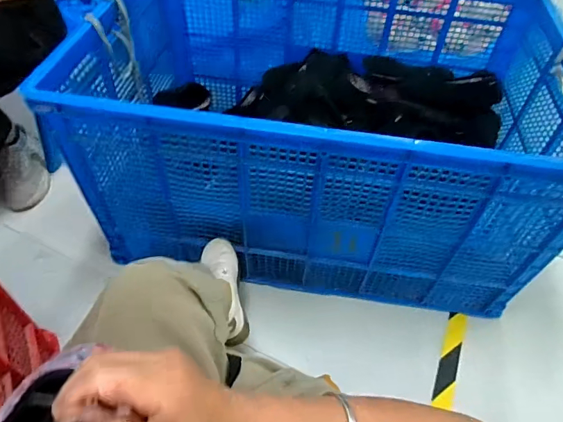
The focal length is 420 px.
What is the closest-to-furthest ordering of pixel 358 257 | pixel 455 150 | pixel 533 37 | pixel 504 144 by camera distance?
pixel 455 150
pixel 358 257
pixel 533 37
pixel 504 144

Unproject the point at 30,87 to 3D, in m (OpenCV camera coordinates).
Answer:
(-0.415, -0.207, 0.697)

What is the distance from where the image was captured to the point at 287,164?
2.457 ft

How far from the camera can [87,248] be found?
44.27 inches

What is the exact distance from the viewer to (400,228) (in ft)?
2.768

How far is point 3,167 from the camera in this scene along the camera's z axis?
1201mm

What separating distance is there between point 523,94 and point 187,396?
1200mm

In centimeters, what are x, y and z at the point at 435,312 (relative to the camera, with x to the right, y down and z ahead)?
(38.1, 24.8, 104.2)

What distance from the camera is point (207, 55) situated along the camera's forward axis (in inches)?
52.54

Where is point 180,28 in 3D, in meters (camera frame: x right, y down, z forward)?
(-0.305, -0.556, 1.252)

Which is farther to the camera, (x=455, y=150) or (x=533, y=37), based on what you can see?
(x=533, y=37)

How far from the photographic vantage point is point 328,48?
4.189 ft

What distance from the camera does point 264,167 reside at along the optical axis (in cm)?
77.1

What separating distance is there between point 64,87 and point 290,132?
18.09 inches

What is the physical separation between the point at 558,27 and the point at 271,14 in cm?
76.3

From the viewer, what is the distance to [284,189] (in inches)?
31.91

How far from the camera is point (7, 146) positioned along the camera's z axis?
46.35 inches

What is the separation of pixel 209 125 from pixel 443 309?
2.459 feet

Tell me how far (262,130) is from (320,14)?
71.2 cm

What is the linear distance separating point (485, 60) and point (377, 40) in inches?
12.89

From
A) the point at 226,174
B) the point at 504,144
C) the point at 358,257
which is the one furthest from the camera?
the point at 504,144

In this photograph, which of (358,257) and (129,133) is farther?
(358,257)

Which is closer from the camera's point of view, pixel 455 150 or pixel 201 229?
pixel 455 150
